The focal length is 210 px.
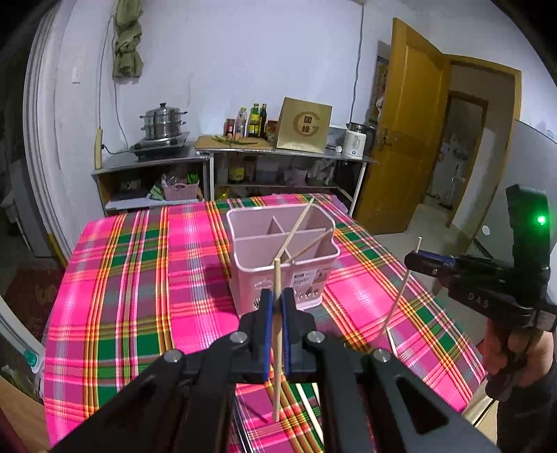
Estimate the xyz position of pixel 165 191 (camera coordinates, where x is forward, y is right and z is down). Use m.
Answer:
(1.120, -0.648, -0.281)

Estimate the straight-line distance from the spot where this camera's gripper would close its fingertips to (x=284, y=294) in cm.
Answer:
2.1

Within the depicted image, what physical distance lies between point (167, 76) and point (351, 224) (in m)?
1.54

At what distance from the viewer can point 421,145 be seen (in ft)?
4.71

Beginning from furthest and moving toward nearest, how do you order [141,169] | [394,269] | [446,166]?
[446,166] > [141,169] > [394,269]

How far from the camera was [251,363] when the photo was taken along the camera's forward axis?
69 millimetres

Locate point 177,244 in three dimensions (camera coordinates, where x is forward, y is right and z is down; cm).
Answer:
(43.5, -21.4, 1.1)

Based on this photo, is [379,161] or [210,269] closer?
[210,269]

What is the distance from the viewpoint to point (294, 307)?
100 millimetres

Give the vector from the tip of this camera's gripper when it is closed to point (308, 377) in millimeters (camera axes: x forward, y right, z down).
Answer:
(-64, 13, 16)

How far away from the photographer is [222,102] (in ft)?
4.17

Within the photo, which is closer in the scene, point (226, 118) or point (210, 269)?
point (210, 269)

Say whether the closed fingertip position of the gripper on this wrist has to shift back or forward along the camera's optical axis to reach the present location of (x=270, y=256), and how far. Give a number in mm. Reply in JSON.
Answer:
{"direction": "forward", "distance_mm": 176}

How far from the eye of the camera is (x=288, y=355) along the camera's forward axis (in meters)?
0.07

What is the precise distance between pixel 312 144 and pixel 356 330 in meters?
1.13

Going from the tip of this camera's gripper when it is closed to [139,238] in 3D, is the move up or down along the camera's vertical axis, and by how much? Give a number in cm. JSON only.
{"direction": "up", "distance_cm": 3.7}

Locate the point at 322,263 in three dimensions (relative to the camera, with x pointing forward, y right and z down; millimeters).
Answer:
(289, 65, 33)

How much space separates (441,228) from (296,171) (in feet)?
7.59

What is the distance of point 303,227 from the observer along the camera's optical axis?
0.36 m

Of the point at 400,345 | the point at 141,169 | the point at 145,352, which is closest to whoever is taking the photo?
the point at 145,352

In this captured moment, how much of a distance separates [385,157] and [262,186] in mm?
982

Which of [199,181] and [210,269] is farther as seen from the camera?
[199,181]

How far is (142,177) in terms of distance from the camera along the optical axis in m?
1.15

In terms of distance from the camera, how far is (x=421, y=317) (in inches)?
12.98

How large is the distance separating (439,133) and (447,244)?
1332 millimetres

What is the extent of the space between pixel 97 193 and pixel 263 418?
1.40m

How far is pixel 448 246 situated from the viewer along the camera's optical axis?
194.9 cm
